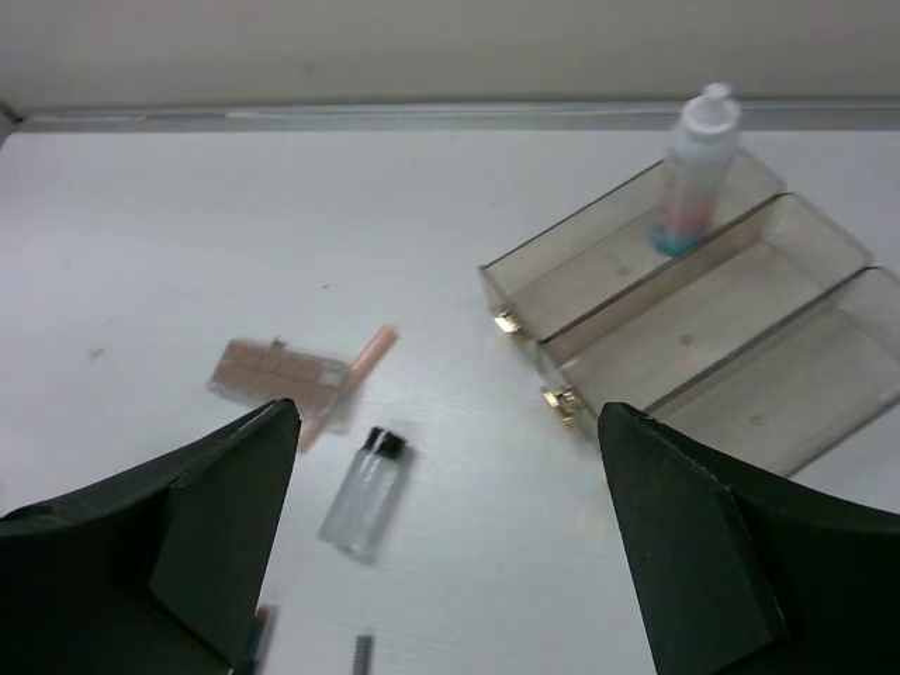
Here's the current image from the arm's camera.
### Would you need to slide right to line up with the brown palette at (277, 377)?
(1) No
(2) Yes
1

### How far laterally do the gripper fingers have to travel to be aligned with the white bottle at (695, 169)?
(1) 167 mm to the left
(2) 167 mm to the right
2

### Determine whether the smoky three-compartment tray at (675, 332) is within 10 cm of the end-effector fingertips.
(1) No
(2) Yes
1

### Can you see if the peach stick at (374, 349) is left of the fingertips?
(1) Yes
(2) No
1

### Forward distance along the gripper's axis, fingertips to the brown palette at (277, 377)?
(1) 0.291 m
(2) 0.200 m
2

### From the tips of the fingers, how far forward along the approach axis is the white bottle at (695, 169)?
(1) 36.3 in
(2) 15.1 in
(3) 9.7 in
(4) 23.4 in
3

